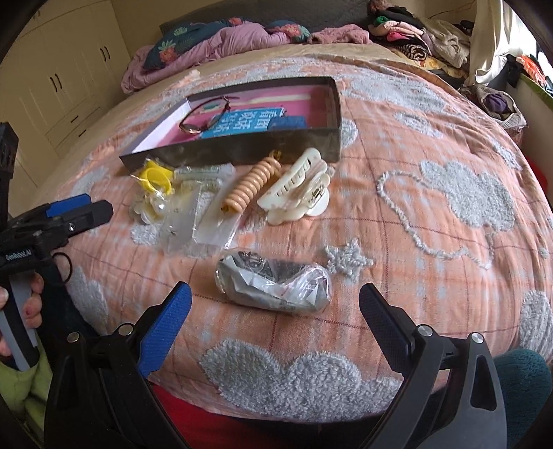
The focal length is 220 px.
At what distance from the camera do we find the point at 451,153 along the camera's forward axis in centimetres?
19.2

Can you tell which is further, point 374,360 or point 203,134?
point 203,134

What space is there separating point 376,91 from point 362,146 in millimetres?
231

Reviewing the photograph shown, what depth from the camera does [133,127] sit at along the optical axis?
1.313ft

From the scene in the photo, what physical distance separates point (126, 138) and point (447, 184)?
0.618 metres

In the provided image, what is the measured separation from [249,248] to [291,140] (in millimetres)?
108

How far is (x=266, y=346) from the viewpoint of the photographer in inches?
5.02

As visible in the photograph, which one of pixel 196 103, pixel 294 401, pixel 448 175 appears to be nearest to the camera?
pixel 294 401

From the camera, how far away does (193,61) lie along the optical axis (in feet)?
3.693

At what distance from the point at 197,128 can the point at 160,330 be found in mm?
305

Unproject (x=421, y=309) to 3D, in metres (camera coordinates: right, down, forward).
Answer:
(0.100, 0.058, 0.115)

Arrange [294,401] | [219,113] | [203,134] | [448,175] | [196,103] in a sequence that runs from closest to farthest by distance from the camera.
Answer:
1. [294,401]
2. [448,175]
3. [203,134]
4. [219,113]
5. [196,103]

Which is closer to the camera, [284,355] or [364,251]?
[284,355]

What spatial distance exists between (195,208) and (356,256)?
0.145 metres

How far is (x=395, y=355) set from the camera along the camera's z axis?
0.064m

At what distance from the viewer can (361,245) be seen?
14.8 centimetres

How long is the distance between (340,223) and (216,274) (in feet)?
0.330

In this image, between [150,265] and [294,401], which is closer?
[294,401]

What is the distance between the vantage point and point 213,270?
0.164 meters

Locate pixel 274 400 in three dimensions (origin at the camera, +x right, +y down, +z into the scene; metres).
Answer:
(-0.002, 0.131, 0.120)

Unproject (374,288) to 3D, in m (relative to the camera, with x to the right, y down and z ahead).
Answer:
(0.050, 0.032, 0.098)

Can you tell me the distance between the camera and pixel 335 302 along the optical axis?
132 millimetres

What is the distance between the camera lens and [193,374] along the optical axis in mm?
132
